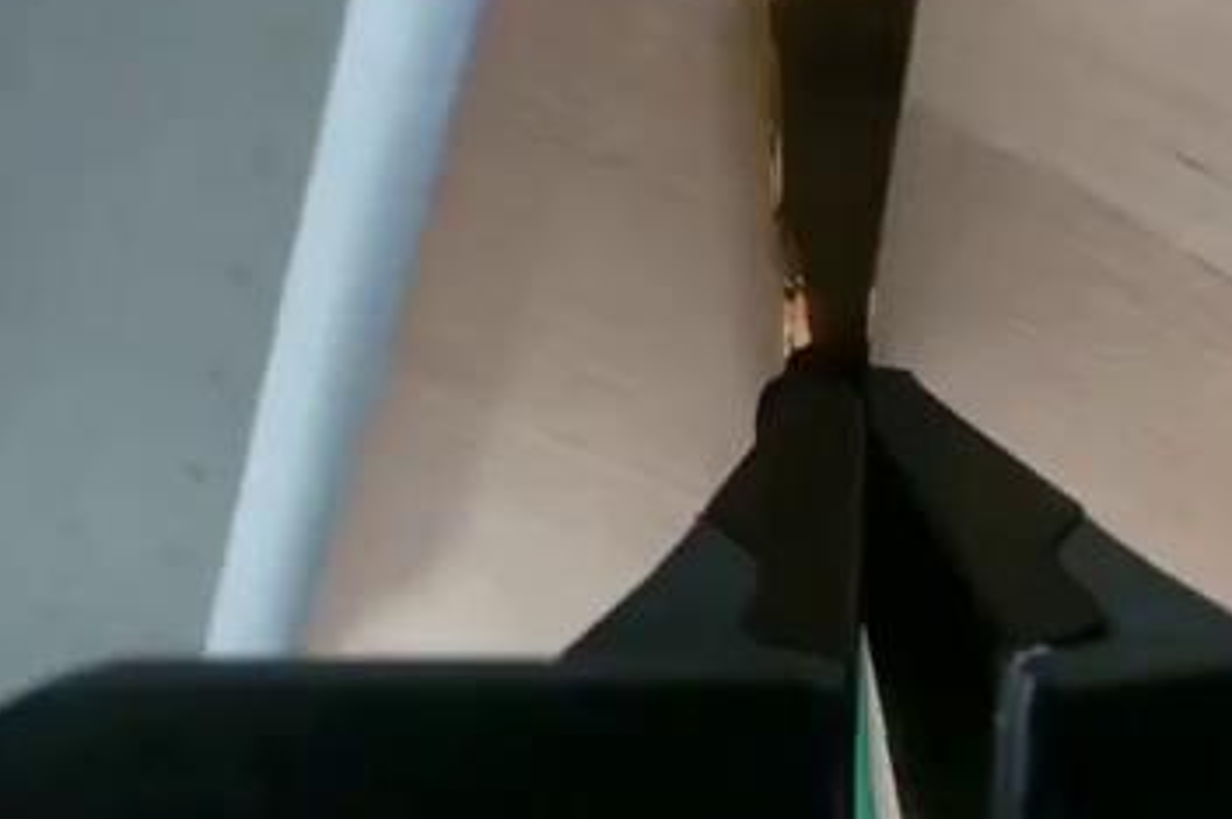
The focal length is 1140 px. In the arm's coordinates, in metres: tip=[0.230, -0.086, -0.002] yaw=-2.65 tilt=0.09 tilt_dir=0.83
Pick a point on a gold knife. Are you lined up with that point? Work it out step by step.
Gold knife: pixel (855, 1)
Going straight down, the gripper lands at: (862, 395)
Error right in the image ≈ -0.002 m
Error up in the image ≈ 0.041 m
Image right, in the arm's axes = (cos(yaw), sin(yaw)) = (cos(-2.65), sin(-2.65)) = (-0.882, -0.472)
Image up, in the arm's axes = (-sin(yaw), cos(yaw)) = (0.472, -0.882)
Move = error right · image right + error up · image up = -0.002 · (-0.882, -0.472) + 0.041 · (0.472, -0.882) = (0.021, -0.035) m
Goal = tip + move = (0.230, -0.086) + (0.021, -0.035) = (0.251, -0.121) m
Distance to move = √(0.021² + (-0.035)²) = 0.041 m
Lined up (within 0.02 m)? 0.041 ≥ 0.02, so no
